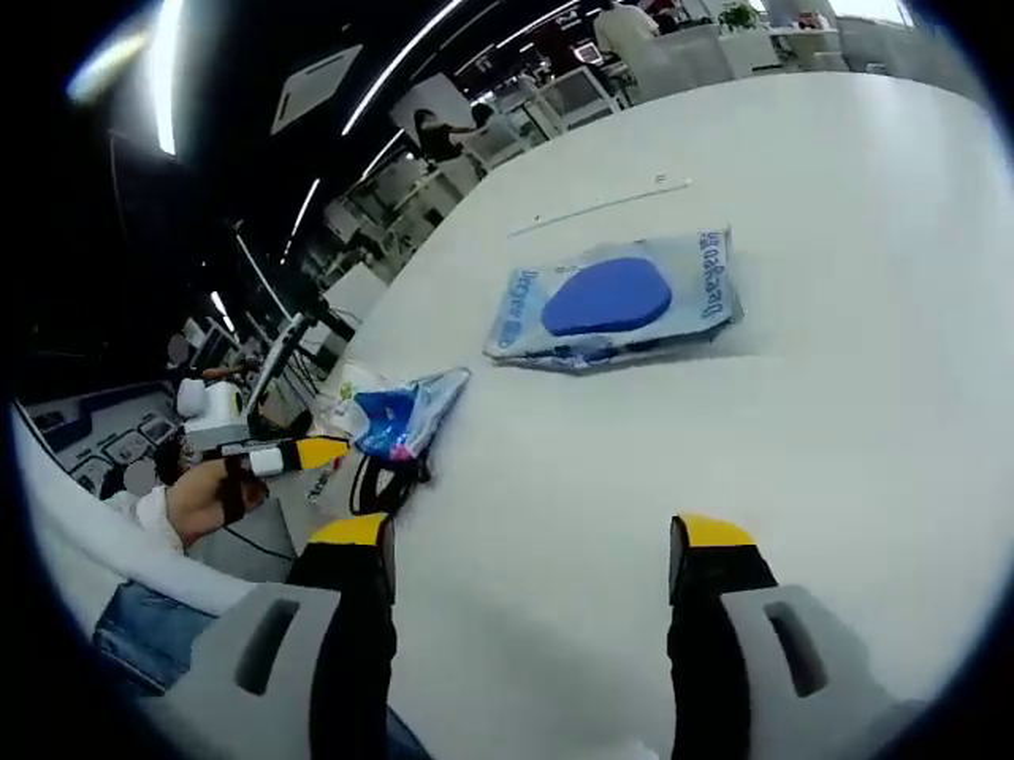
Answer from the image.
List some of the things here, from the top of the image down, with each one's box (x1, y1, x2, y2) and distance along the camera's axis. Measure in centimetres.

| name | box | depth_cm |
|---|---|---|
| blue and white wipes pack | [483, 230, 740, 370] | 22.4 |
| blue plastic snack bag | [353, 367, 471, 461] | 31.4 |

